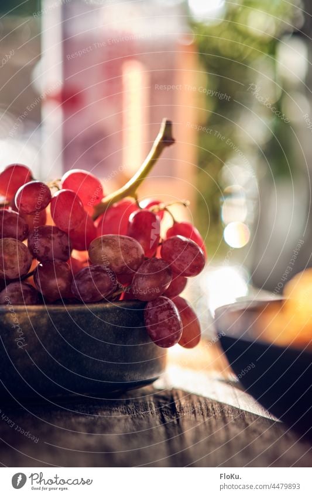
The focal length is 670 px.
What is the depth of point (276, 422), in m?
0.269
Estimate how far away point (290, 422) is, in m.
0.269
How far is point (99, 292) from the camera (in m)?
0.271
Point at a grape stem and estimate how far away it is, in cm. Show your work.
Pixel: (141, 171)
Edges: (95, 219), (171, 122)
Size in the image = sqrt((171 - 95)^2 + (219 - 122)^2) = 123 px
True size ≈ 5.7 cm
Depth = focal length * true size / size in the image = 670 * 5.7 / 123 = 31.0 cm
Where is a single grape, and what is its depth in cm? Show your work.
Pixel: (116, 253)
Edges: (89, 247), (143, 259)
Size in the image = sqrt((143 - 89)^2 + (259 - 247)^2) = 55 px
True size ≈ 2.3 cm
Depth = focal length * true size / size in the image = 670 * 2.3 / 55 = 28.0 cm
